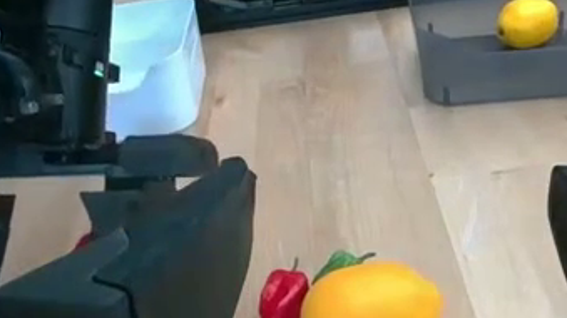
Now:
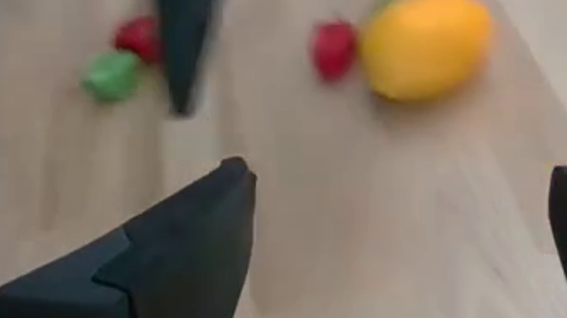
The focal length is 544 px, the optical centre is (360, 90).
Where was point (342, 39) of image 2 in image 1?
[291, 292]
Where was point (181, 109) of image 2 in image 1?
moved
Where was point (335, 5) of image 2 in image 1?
[297, 253]
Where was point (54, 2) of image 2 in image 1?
[42, 192]
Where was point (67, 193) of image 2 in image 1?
out of view
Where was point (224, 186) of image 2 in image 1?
on the gripper
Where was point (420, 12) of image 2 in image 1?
[365, 285]
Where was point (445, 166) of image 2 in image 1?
out of view
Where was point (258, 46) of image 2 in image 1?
hidden
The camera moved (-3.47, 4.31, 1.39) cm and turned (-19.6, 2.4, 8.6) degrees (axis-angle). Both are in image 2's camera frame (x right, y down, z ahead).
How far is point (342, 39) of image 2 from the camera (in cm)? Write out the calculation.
Same point in image 1: (291, 292)
Lens distortion: small
Without the rotation = (291, 292) rotated by (19.6, -2.4, -8.6) degrees = (289, 107)
Shift in y = 107 − 39 = 68 px
Pixels from centre = 107 − 90 = 17 px
Depth = (focal length × move down − pixels from centre × move ahead) / shift = (544 × 4.31 − 17 × 1.39) / 68 = (2344.64 − 23.63) / 68 = 2321.01 / 68 = 34.1 cm
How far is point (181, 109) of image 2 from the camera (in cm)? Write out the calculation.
Same point in image 1: it moved, so can't triangulate
Depth ≈ 16.0 cm
